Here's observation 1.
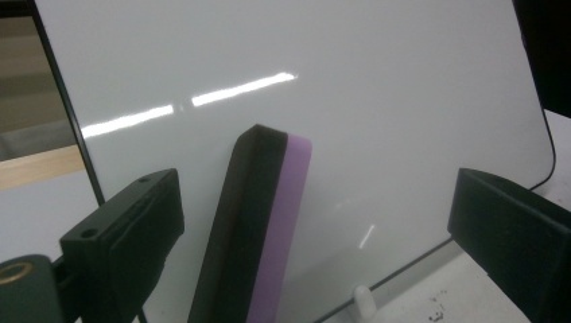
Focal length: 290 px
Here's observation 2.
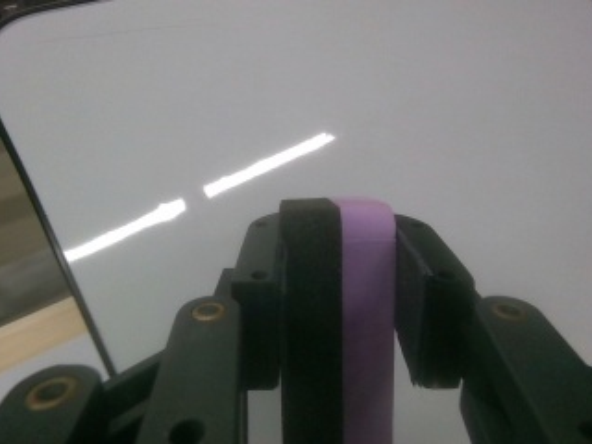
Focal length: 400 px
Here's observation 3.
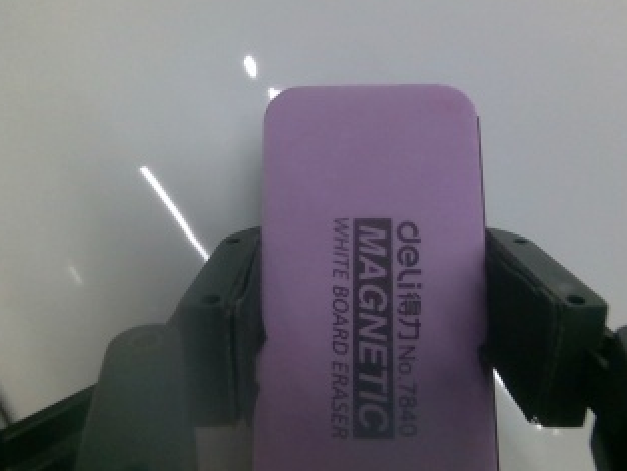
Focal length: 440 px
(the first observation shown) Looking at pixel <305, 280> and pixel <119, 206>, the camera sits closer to pixel <119, 206>.
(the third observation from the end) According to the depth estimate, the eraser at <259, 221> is 11.9cm from the camera.
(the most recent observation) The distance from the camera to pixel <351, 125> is 9.0cm.
